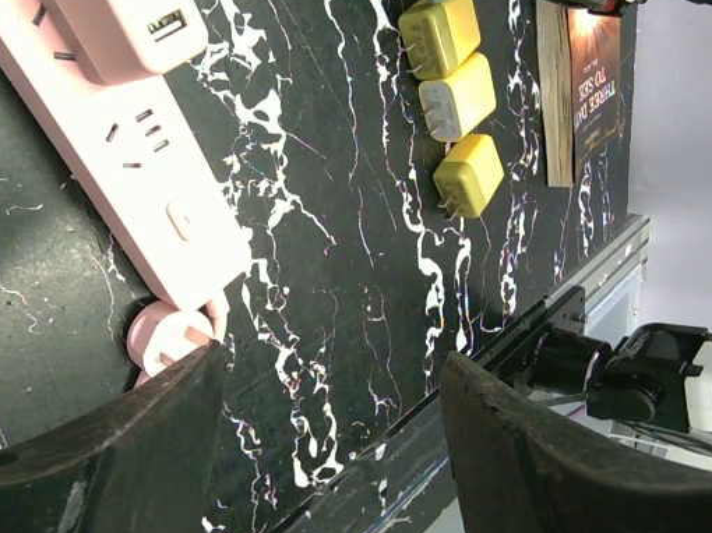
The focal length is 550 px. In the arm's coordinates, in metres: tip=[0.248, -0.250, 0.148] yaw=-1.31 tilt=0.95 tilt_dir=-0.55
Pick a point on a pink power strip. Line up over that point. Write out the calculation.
Pink power strip: pixel (124, 138)
Spot straight below the gripper: (118, 270)
Gap right in the picture ≈ -0.005 m
Gap up in the picture ≈ 0.056 m
Picture right, in the arm's axes = (cos(yaw), sin(yaw)) = (cos(-1.31), sin(-1.31)) = (0.258, -0.966)
Picture up, in the arm's axes = (-sin(yaw), cos(yaw)) = (0.966, 0.258)
Move = gap right · picture right + gap up · picture up = -0.005 · (0.258, -0.966) + 0.056 · (0.966, 0.258) = (0.053, 0.019) m
Target = tip + move = (0.248, -0.250) + (0.053, 0.019) = (0.301, -0.231) m
Length of the move = √(0.053² + 0.019²) = 0.056 m
Lined up before moving (within 0.02 m)? 0.056 ≥ 0.02, so no
